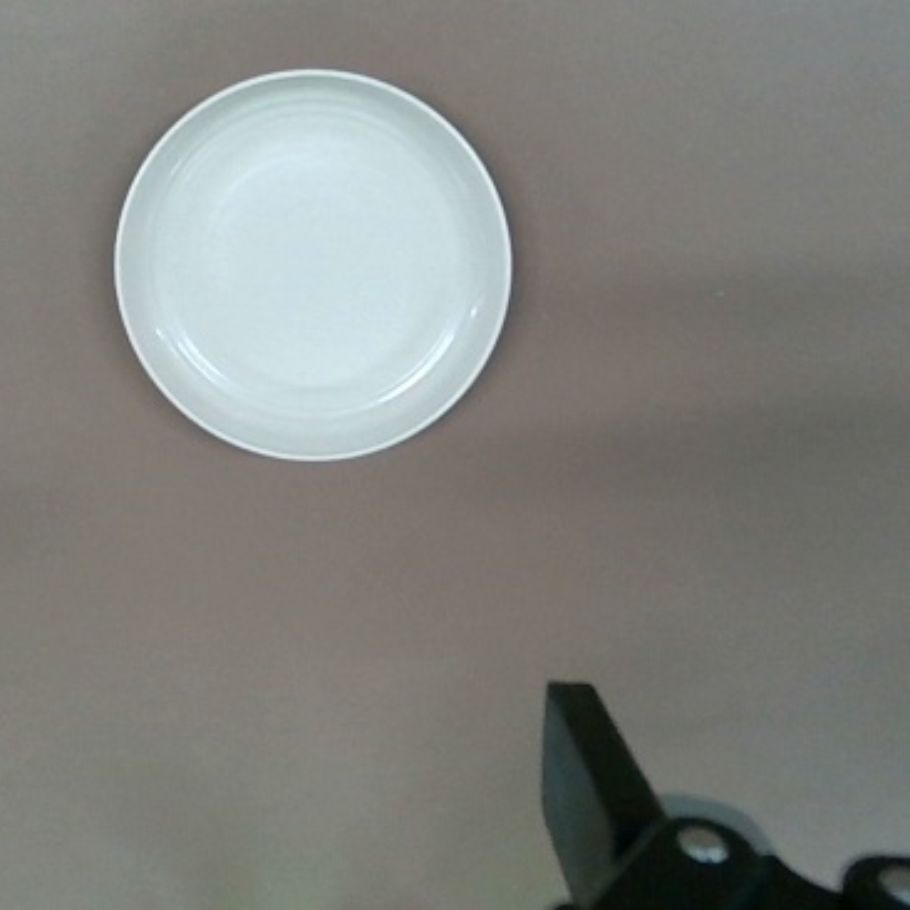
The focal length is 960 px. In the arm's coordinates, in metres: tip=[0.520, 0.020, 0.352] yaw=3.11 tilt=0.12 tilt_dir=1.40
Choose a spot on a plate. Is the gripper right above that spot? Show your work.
Plate: at (313, 261)
Where the gripper would land: (316, 310)
Error right in the picture ≈ -0.001 m
Error up in the picture ≈ 0.026 m
Picture right, in the arm's axes = (cos(yaw), sin(yaw)) = (cos(3.11), sin(3.11)) = (-1.000, 0.032)
Picture up, in the arm's axes = (-sin(yaw), cos(yaw)) = (-0.032, -1.000)
Move = error right × picture right + error up × picture up = -0.001 × (-1.000, 0.032) + 0.026 × (-0.032, -1.000) = (0.000, -0.026) m
New position = tip + move = (0.520, 0.020) + (0.000, -0.026) = (0.520, -0.006) m
Length of the move = √(0.000² + (-0.026)²) = 0.026 m
Lined up (within 0.02 m)? 0.026 ≥ 0.02, so no
